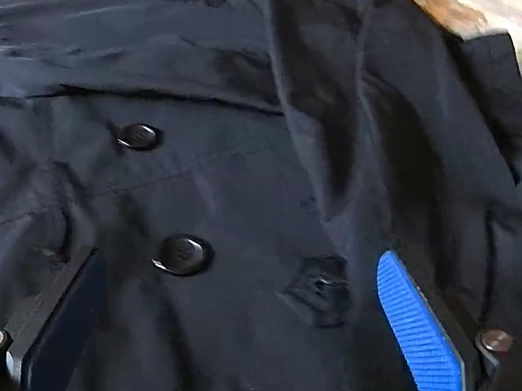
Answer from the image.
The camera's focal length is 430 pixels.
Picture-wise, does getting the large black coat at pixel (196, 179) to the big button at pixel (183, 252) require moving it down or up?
down
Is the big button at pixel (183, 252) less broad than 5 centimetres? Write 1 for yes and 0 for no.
1
